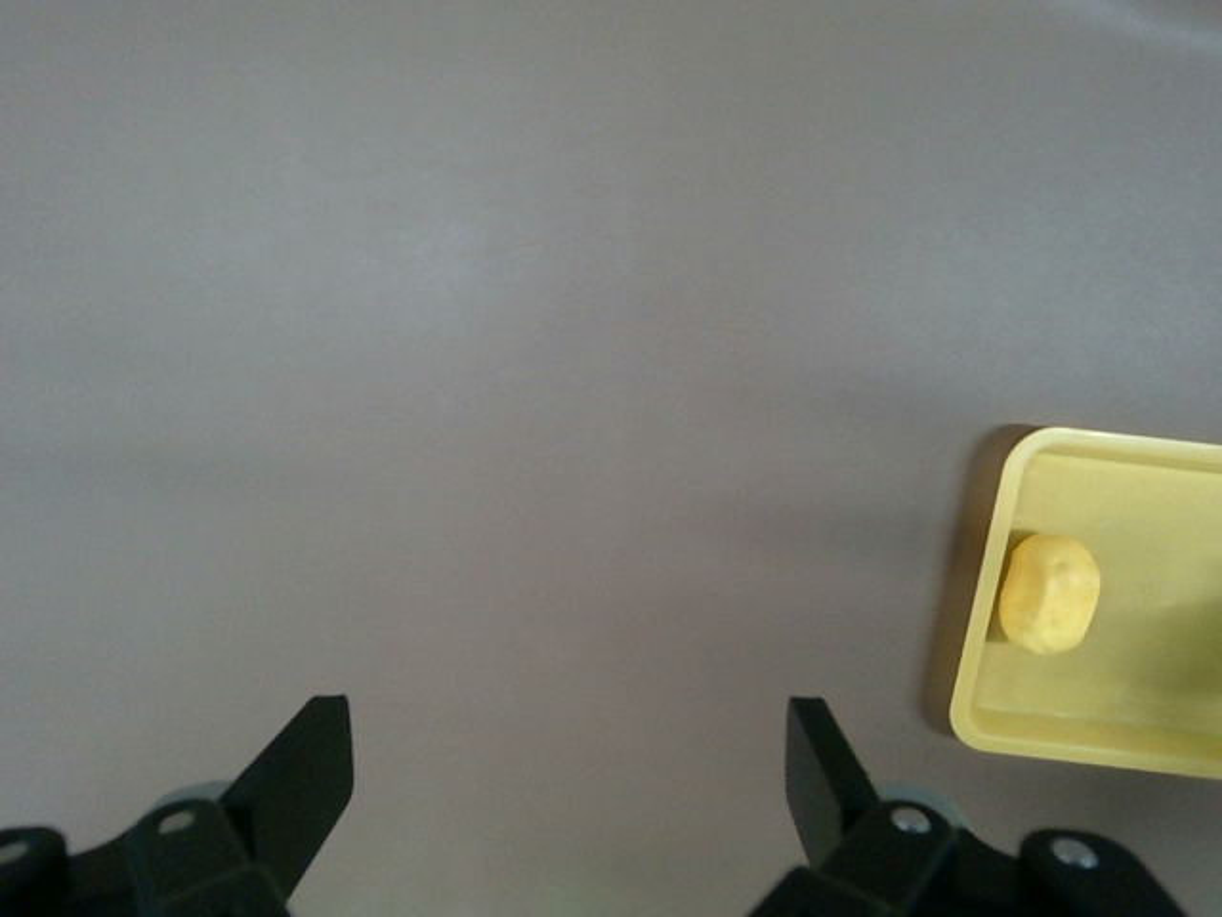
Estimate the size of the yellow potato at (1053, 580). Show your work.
True span ~ 8.8 cm
Edge pixels: (1032, 650), (1067, 537)
Span in the image = sqrt((1067 - 1032)**2 + (650 - 537)**2) = 118 px
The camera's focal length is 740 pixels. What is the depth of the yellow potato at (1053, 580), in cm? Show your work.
Depth = focal length * true span / span in the image = 740 * 8.8 / 118 = 55.2 cm
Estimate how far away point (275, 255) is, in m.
0.56
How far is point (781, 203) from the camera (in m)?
0.53
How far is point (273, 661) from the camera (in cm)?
62.9
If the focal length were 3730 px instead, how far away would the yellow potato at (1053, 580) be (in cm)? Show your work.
Depth = focal length * true span / span in the image = 3730 * 8.8 / 118 = 278.2 cm
